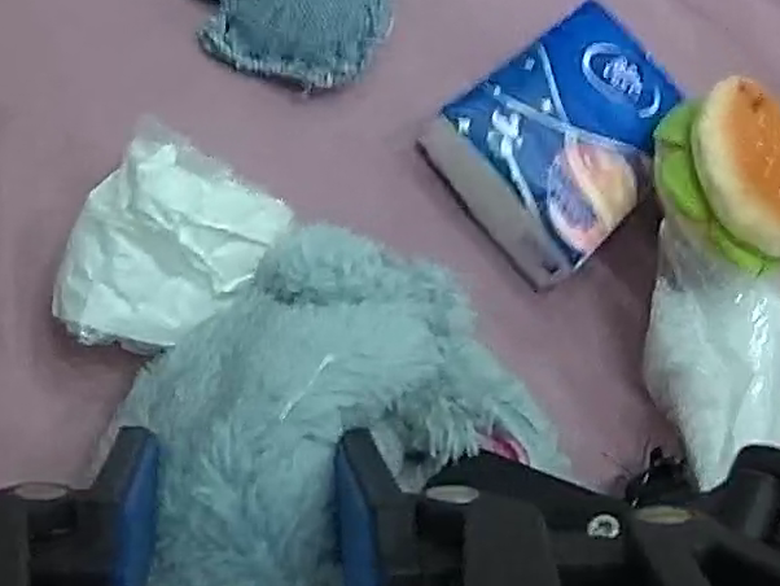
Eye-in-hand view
Prompt: Vertically in the image, from the fluffy grey-blue plush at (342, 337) to the blue tissue pack: up or down?
Response: up

Prompt: one word, left or right: which side of the white packet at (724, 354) is the fluffy grey-blue plush on in the picture?
Response: left

Prompt: I need to know whether the blue tissue pack is narrow enough for fingers that open to 0.12 metres. Is it?
Response: yes

Prompt: vertically in the picture, does the white packet go down or up to reach the blue tissue pack?
Response: up

Prompt: To get the blue tissue pack over to the fluffy grey-blue plush, would it have to move closer to the camera or farther from the camera?
Response: closer

Prompt: To get the fluffy grey-blue plush over to the blue tissue pack, would it have to go right or left in the image?
Response: right

